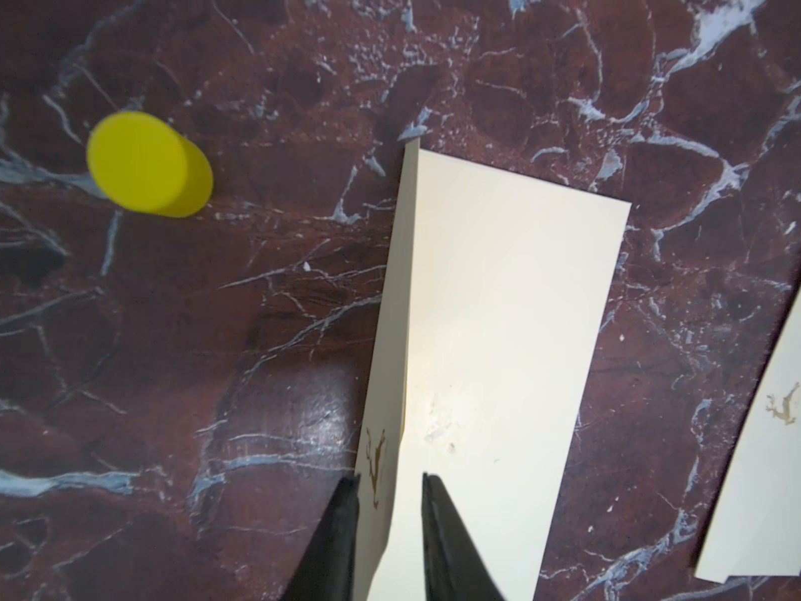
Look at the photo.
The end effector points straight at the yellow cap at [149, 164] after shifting 0.067 meters left and 0.077 meters up.
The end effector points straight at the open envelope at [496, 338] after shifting 0.049 meters right and 0.004 meters up.
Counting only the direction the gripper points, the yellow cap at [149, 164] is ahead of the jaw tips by 0.037 meters.
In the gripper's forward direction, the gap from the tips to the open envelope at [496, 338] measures 0.068 meters.
